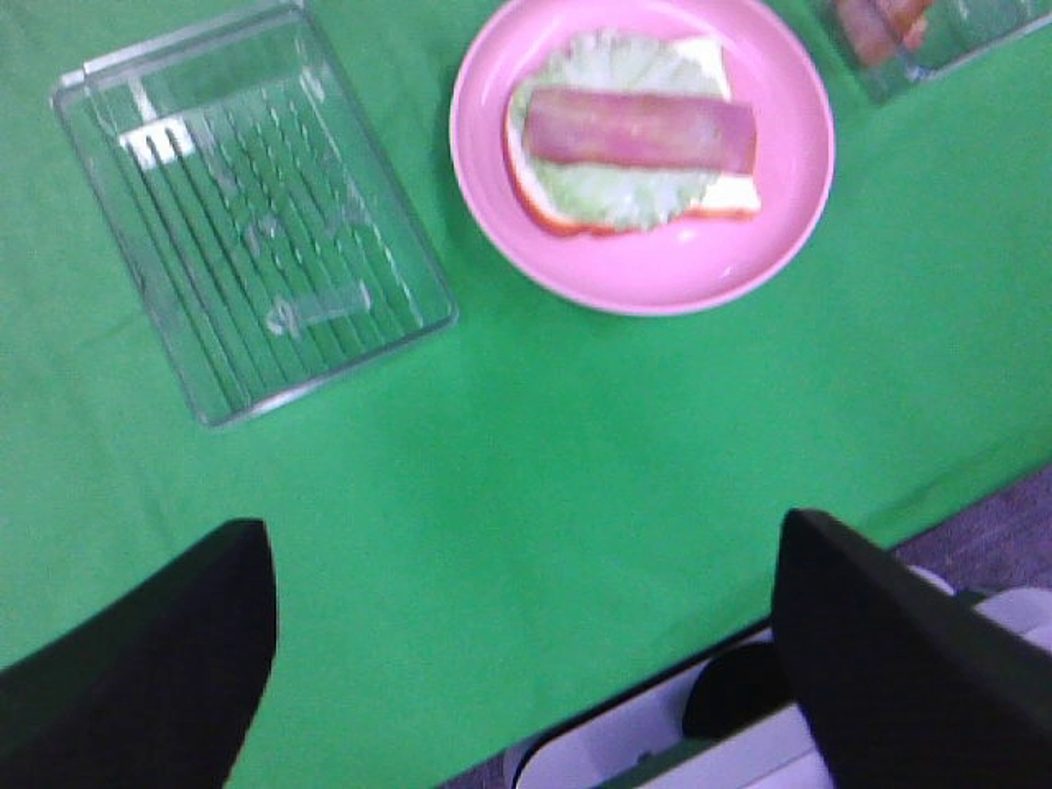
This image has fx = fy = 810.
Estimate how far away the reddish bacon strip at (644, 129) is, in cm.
44.4
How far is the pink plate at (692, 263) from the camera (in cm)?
44.4
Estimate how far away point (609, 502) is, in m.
0.434
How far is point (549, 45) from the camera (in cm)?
46.3
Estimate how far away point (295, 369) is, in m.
0.430
